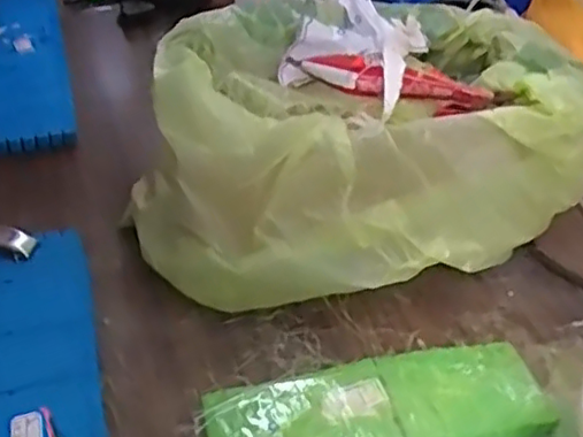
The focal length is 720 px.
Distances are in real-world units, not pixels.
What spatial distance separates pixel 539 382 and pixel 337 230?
5.42 inches

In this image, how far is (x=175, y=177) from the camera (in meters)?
0.421

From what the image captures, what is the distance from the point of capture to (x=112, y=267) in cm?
47.7

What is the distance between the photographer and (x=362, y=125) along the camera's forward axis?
0.418m

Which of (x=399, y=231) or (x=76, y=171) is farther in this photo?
(x=76, y=171)

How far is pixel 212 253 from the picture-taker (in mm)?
432

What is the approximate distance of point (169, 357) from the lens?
423mm

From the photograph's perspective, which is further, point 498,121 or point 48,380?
point 498,121

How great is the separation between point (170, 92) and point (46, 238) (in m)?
0.137

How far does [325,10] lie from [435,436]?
304 mm

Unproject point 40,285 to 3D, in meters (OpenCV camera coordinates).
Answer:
(-0.159, 0.043, 0.450)

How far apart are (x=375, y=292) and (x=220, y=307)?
0.321 feet

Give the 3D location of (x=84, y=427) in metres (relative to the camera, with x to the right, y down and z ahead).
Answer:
(-0.107, 0.108, 0.372)

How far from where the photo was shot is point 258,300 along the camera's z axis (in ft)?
1.470

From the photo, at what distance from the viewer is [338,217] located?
0.438 m

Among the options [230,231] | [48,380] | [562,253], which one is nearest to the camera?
[48,380]

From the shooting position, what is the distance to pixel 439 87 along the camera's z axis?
0.455 m

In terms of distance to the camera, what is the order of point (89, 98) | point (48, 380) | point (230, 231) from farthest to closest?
point (89, 98), point (230, 231), point (48, 380)

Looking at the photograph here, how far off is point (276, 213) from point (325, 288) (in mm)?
55

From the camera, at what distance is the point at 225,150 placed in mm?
410

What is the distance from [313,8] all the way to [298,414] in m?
0.286

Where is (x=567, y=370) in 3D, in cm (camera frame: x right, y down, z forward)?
(14.5, 8.0, 39.4)
